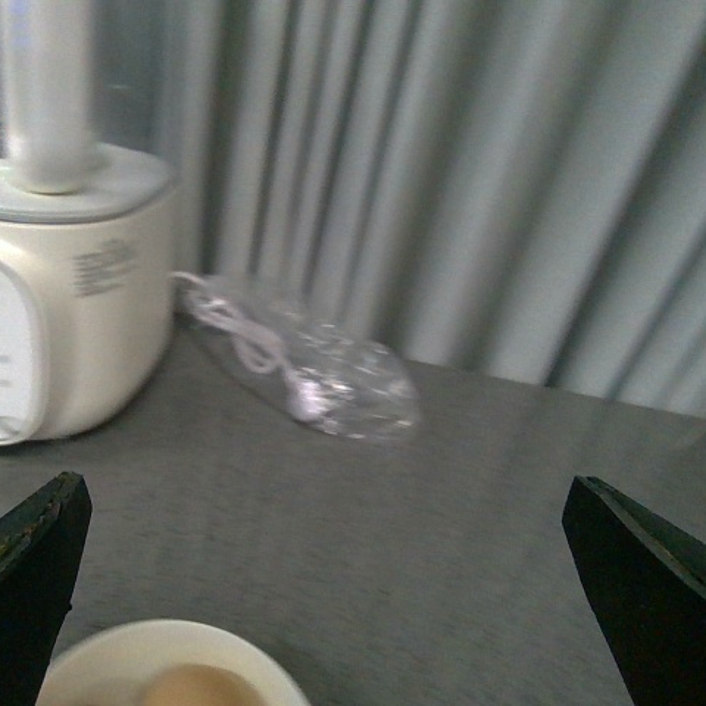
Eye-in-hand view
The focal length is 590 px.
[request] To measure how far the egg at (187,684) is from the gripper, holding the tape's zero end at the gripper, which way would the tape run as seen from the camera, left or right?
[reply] left
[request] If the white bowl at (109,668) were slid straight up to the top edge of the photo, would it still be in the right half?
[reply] no
